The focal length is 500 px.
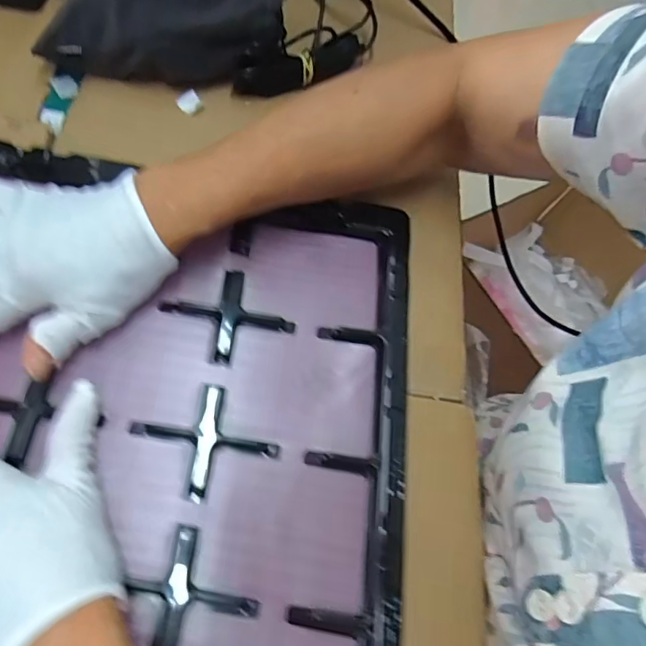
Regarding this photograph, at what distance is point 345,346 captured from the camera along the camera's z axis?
0.335 meters

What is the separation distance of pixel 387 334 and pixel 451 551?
0.130m

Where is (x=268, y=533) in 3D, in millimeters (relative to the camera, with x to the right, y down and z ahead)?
(-32, 116, 276)

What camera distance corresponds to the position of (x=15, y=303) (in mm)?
267

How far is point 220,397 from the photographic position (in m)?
0.301

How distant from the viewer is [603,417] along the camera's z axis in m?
0.255

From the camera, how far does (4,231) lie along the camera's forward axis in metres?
0.269

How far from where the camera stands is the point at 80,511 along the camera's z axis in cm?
23.1

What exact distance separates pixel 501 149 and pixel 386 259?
9.7cm

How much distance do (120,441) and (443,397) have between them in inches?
8.02

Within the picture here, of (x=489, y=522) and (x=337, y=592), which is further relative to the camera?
(x=489, y=522)

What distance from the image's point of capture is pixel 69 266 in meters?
0.267

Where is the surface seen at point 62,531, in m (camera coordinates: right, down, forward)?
(-0.122, 0.098, 0.219)

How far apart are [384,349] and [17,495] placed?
0.225 meters

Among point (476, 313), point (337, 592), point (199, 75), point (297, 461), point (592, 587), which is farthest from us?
point (476, 313)

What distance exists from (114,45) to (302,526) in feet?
1.224

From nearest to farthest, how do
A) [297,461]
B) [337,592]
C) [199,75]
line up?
1. [337,592]
2. [297,461]
3. [199,75]

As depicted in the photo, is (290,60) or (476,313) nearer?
(290,60)

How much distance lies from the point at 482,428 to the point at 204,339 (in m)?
0.268

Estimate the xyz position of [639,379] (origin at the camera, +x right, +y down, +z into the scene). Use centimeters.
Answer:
(13.9, 2.6, 25.2)

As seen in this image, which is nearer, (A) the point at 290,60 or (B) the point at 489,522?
(B) the point at 489,522

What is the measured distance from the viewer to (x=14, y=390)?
0.919 ft

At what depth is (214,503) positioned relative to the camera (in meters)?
0.276
